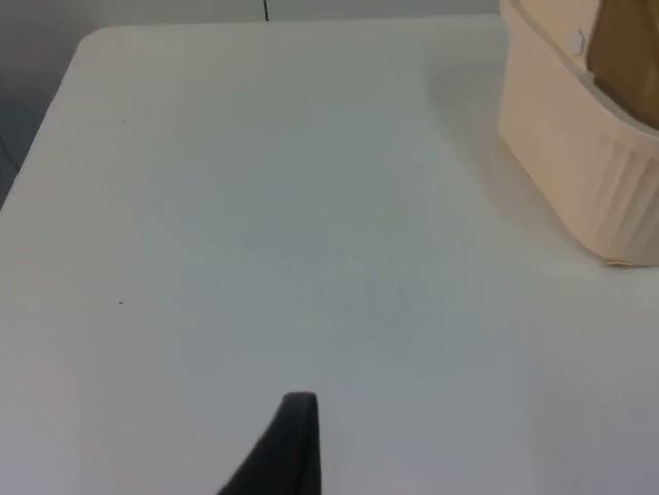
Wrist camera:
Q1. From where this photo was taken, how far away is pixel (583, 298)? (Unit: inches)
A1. About 18 inches from the camera.

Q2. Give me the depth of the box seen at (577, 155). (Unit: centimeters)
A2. The depth is 46 centimeters.

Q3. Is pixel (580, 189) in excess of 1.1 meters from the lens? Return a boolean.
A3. False

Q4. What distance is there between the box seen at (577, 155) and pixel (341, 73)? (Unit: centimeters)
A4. ~29 centimeters

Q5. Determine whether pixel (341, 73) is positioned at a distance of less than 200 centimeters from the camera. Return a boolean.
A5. True

